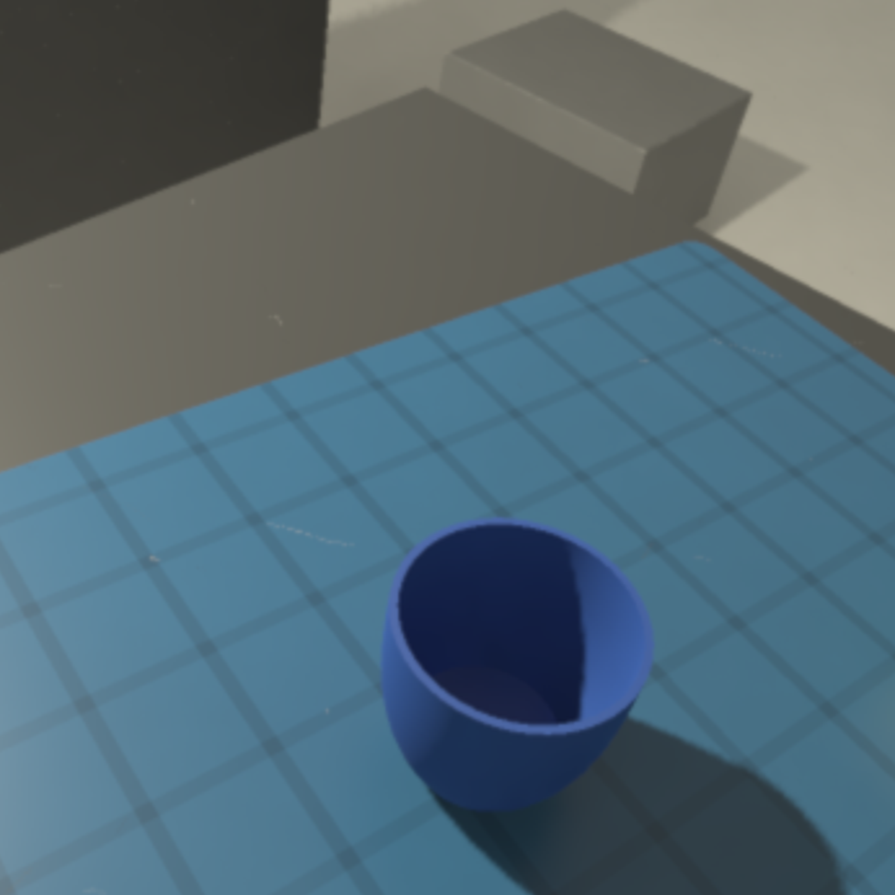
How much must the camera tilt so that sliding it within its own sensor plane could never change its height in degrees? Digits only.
48
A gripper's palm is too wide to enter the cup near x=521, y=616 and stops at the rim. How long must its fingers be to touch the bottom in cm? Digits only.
6.2
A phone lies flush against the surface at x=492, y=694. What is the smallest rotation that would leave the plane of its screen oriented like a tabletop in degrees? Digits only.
0
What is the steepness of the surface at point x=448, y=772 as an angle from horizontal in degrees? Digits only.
80
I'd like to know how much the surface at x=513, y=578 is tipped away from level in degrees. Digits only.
85
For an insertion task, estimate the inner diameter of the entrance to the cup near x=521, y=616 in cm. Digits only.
7.3
